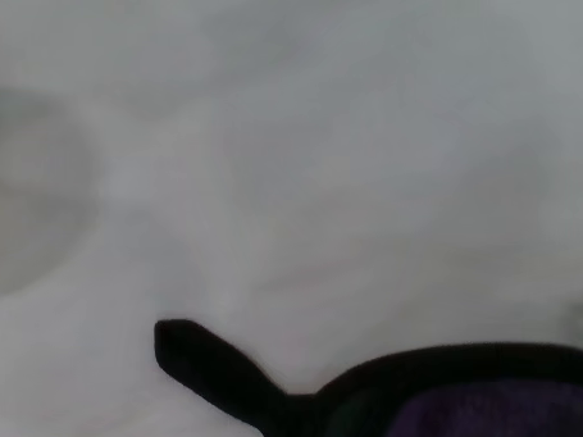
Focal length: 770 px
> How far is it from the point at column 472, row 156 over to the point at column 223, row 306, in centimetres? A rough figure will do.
The estimated distance from the point at column 223, row 306 to the point at column 472, row 156 is 12 centimeters.
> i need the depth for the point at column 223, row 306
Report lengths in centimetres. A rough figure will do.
The camera is separated from the point at column 223, row 306 by 33 centimeters.
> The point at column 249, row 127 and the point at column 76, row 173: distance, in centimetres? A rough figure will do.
Between the point at column 249, row 127 and the point at column 76, row 173, the distance is 8 centimeters.
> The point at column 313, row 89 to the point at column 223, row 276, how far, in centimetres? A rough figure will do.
Between the point at column 313, row 89 and the point at column 223, row 276, the distance is 9 centimeters.
